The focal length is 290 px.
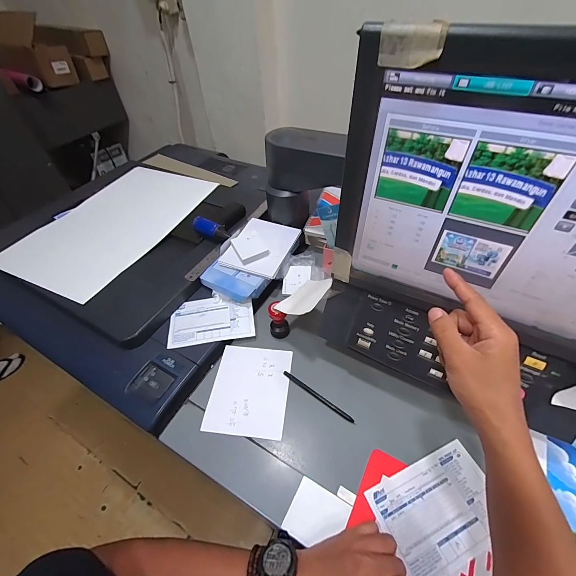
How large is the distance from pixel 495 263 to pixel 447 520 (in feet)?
1.077

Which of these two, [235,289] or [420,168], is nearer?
[420,168]

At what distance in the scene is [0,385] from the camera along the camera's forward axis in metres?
1.672

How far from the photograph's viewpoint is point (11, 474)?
1.344 meters

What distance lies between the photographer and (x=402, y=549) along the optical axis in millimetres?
355

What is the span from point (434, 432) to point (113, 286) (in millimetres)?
647

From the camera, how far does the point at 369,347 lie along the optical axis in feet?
1.458

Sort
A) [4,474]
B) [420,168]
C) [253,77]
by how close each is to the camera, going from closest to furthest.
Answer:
[420,168] < [253,77] < [4,474]

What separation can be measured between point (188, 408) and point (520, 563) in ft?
1.406

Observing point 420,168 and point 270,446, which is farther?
point 270,446

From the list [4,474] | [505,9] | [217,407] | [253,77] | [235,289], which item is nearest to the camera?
[217,407]

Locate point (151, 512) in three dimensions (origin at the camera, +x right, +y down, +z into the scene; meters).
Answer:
(-0.577, 0.947, 1.234)

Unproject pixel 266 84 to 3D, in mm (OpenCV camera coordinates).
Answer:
(-86, -811, 1163)

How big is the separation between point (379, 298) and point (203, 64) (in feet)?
4.401

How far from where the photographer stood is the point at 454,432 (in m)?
0.437

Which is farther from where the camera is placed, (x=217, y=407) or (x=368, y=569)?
(x=217, y=407)

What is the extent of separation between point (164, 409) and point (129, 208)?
79.2cm

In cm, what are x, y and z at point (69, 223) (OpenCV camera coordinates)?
(-62.6, -18.5, 83.6)

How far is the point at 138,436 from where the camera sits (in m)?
1.399

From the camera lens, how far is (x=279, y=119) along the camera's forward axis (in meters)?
1.289

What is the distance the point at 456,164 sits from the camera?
0.896 ft

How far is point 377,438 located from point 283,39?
4.663 feet

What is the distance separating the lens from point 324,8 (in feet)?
4.033
